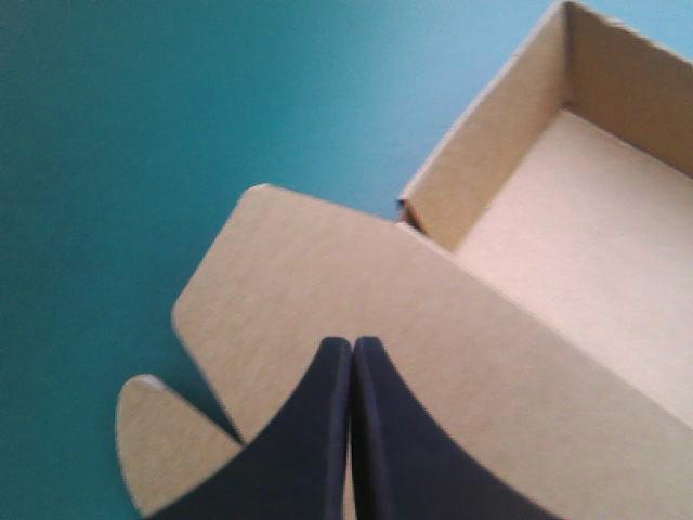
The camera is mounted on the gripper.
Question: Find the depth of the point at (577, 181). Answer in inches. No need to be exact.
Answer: 16 inches

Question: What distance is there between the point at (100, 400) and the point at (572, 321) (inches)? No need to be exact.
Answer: 14 inches

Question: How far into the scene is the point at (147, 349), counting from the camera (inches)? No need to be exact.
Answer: 16 inches

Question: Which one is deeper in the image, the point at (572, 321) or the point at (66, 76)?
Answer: the point at (66, 76)

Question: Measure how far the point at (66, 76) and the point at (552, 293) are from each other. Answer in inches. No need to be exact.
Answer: 18 inches

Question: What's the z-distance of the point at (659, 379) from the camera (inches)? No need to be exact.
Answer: 14 inches

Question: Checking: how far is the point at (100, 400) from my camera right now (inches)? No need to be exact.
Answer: 16 inches

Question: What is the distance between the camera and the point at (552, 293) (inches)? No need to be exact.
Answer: 15 inches

